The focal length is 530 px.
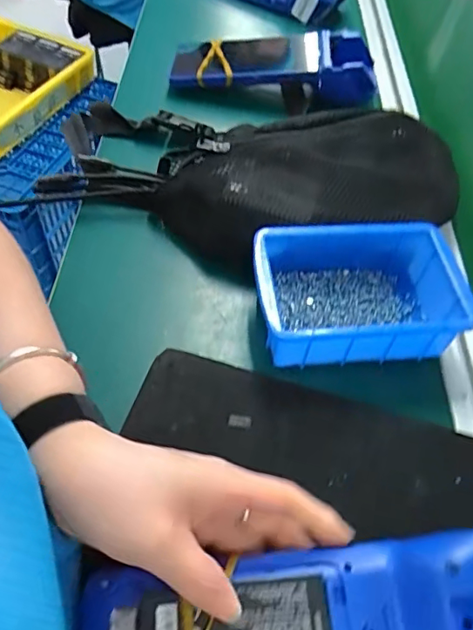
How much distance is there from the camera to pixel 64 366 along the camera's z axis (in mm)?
295

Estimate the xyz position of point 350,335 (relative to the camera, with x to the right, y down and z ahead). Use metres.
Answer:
(0.075, 0.014, 0.346)

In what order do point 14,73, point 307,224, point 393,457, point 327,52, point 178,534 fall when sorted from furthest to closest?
1. point 14,73
2. point 327,52
3. point 307,224
4. point 393,457
5. point 178,534

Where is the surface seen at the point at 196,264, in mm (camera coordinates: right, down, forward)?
(-33, -43, 443)

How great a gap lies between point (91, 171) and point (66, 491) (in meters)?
0.30

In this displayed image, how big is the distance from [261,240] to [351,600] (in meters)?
0.23

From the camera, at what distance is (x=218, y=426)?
1.145ft

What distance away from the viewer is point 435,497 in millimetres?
329

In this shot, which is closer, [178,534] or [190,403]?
[178,534]

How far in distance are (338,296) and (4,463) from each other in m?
0.27

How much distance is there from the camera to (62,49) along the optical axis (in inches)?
40.52

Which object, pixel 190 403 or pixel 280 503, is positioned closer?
pixel 280 503

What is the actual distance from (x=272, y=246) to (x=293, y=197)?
0.163 feet

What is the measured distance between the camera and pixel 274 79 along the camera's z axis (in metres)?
0.57

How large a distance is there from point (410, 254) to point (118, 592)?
31.3 centimetres

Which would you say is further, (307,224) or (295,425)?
(307,224)

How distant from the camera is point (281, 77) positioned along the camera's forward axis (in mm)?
559

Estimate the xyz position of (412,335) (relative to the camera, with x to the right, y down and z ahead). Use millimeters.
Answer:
(119, 13, 354)

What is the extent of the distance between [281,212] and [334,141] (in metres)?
0.09

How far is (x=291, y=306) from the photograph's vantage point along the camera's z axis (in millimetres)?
403

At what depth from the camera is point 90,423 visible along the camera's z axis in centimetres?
26.8

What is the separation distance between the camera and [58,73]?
101.2cm

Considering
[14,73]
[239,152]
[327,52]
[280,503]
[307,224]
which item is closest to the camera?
[280,503]
